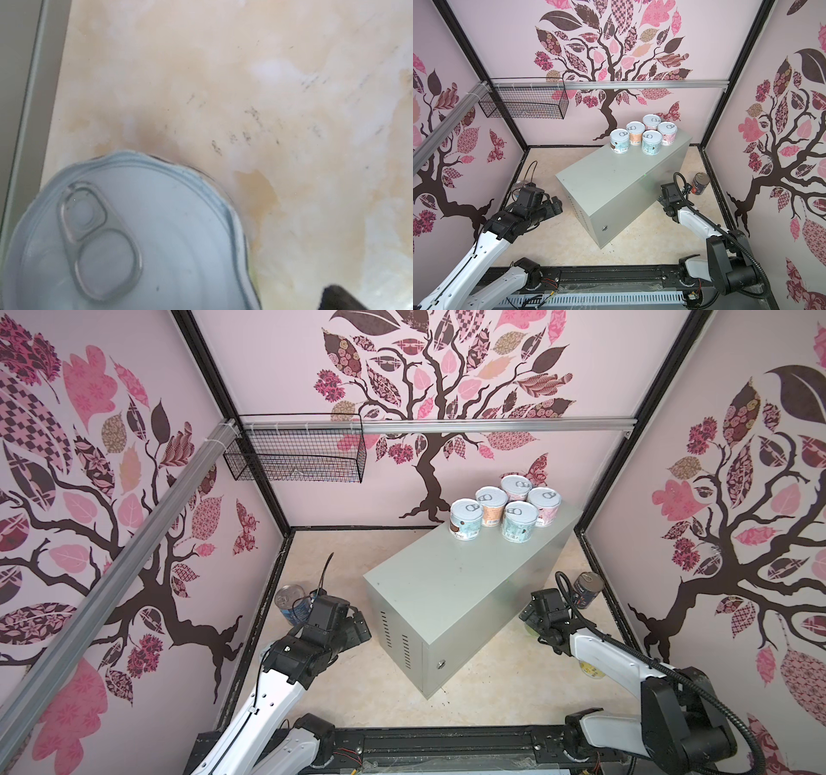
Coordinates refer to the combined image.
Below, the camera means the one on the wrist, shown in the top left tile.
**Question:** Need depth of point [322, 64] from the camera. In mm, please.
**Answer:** 154mm

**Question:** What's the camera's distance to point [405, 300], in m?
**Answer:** 0.147m

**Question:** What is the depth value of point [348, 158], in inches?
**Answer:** 6.0in

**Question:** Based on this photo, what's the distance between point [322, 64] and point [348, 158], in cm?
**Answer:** 4.0cm

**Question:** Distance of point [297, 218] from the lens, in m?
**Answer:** 0.151m

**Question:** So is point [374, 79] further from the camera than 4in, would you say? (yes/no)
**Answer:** Yes

